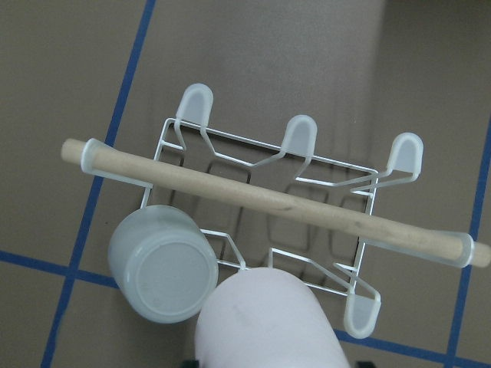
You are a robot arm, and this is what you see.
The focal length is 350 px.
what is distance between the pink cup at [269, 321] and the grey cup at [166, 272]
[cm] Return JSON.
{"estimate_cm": 9.0}
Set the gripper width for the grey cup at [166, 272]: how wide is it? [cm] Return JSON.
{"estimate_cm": 5.7}
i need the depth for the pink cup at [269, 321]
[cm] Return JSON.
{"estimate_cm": 14.2}
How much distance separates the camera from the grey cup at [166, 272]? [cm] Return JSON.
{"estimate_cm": 21.1}
